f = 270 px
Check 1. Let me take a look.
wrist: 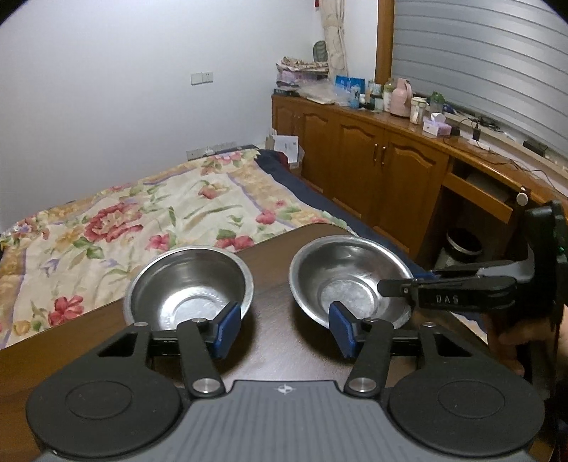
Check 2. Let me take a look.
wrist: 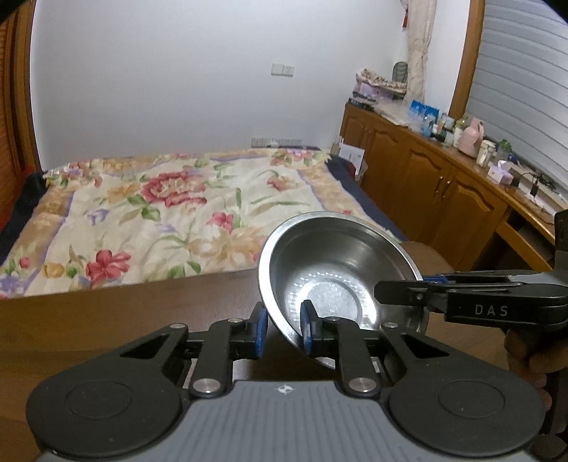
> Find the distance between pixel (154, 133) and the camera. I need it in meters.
1.59 meters
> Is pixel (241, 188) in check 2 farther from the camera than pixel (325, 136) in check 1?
nope
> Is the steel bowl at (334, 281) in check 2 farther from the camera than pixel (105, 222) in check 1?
nope
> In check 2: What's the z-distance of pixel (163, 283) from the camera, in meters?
0.25 meters
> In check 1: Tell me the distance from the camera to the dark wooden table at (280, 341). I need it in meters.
0.24 meters
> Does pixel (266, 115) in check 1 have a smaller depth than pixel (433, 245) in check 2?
nope
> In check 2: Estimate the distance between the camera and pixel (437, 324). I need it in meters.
0.26 meters
